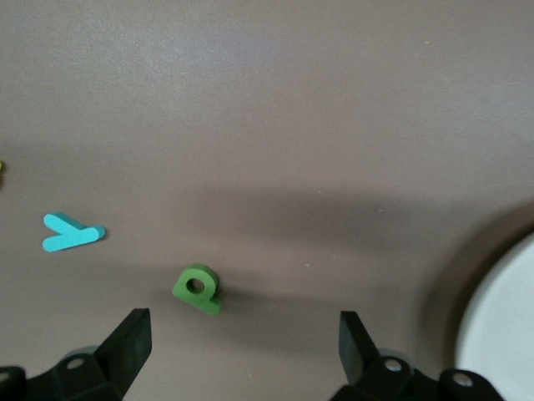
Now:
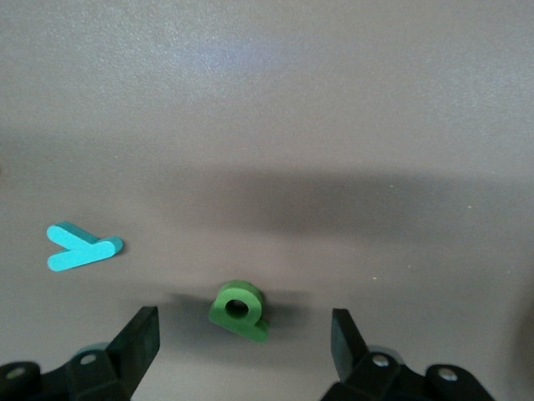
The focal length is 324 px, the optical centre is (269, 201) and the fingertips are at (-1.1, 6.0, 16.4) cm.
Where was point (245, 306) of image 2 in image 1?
[202, 284]
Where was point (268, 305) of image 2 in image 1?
[221, 284]
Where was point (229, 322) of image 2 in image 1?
[188, 297]
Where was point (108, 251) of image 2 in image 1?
[92, 237]
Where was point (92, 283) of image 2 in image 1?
[77, 263]
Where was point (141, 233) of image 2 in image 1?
[121, 223]
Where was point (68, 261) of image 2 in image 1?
[59, 243]
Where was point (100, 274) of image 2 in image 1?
[84, 255]
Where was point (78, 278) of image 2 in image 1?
[66, 258]
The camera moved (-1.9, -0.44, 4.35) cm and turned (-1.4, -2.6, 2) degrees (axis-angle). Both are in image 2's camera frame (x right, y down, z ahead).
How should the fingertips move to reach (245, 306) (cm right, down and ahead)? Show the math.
Match in image 1: (202, 284)
Lens distortion: small
Corrected for the turn = (202, 284) rotated by (1.4, 2.6, -2) degrees = (220, 277)
Disparity in y = 277 - 306 = -29 px
Pixels from centre = 277 - 201 = 76 px
Depth = (focal length · move down - pixels from centre · move ahead) / disparity = (324 · (-0.44) - 76 · 4.35) / (-29) = (-142.56 - 330.6) / (-29) = -473.16 / (-29) = 16.3 cm
Right of the camera = (x - centre x) · depth / focal length = (245 - 269) · 16.3 / 324 = -1.2 cm
Down from the camera = (y - centre y) · depth / focal length = (306 - 201) · 16.3 / 324 = 5.3 cm
Offset = (right, down, depth) - fingertips = (-1.2, 5.3, 16.3) - (-1.1, 6.0, 16.4) = (-0.1, -0.7, -0.1) cm
If I closed now, would that point be between the fingertips? yes
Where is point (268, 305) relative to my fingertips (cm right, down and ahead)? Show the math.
Match in image 1: (221, 284)
Lens distortion: small
Corrected for the turn = (221, 284) rotated by (1.4, 2.6, -2) degrees = (239, 277)
Disparity in x = 239 - 268 = -29 px
Pixels from centre = 239 - 269 = -30 px
Depth = (focal length · move right - pixels from centre · move ahead) / disparity = (324 · (-1.9) - (-30) · 4.35) / (-29) = (-615.6 - (-130.5)) / (-29) = -485.1 / (-29) = 16.7 cm
Right of the camera = (x - centre x) · depth / focal length = (268 - 269) · 16.7 / 324 = -0.1 cm
Down from the camera = (y - centre y) · depth / focal length = (305 - 201) · 16.7 / 324 = 5.4 cm
Offset = (right, down, depth) - fingertips = (-0.1, 5.4, 16.7) - (-1.1, 6.0, 16.4) = (1.0, -0.6, 0.3) cm
If I closed now, would that point be between the fingertips? yes
